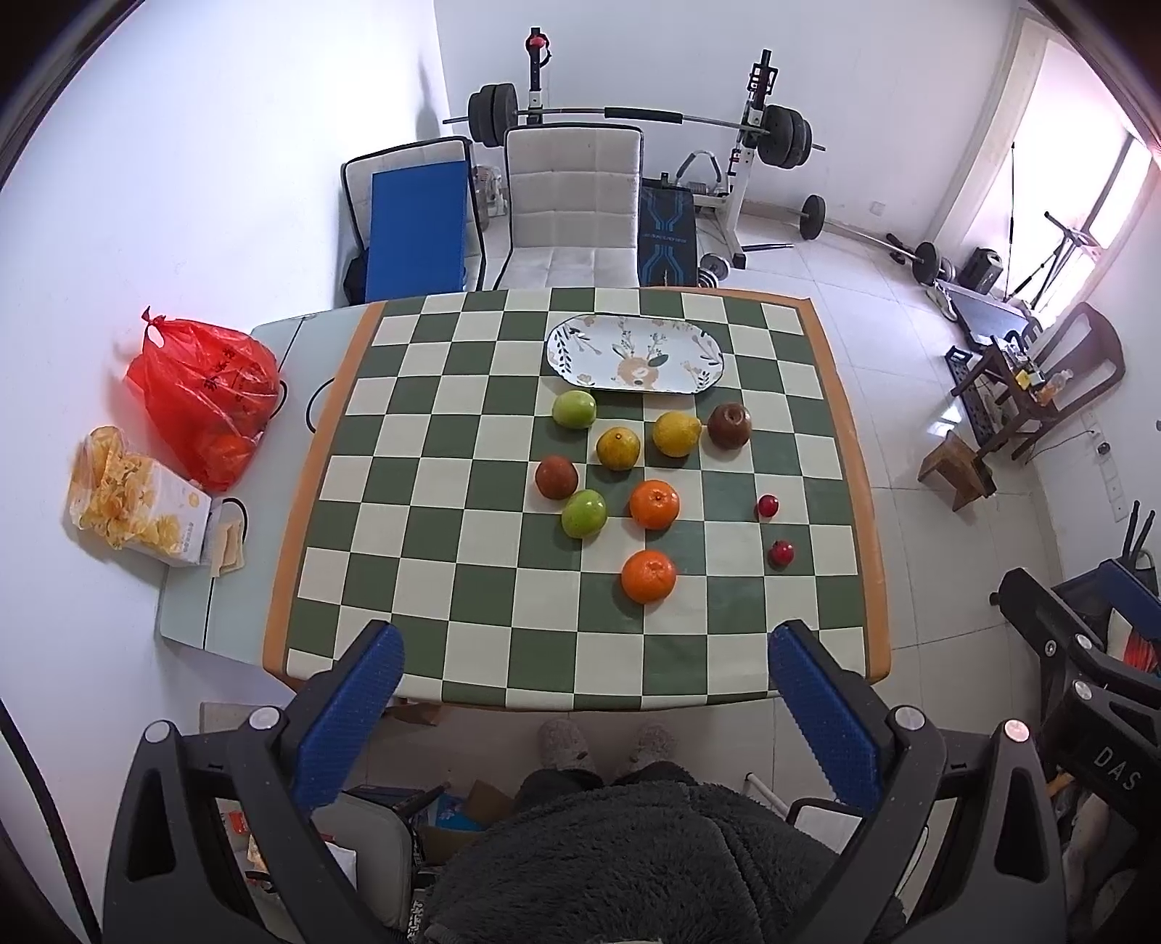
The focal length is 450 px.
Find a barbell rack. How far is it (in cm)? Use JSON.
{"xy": [755, 139], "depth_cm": 144.9}
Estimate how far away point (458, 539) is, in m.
0.57
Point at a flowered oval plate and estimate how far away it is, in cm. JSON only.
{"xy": [636, 354], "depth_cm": 69.0}
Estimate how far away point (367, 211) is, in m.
1.08
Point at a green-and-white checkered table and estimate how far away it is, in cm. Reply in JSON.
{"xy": [407, 523], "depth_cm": 57.9}
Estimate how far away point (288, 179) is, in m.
0.73
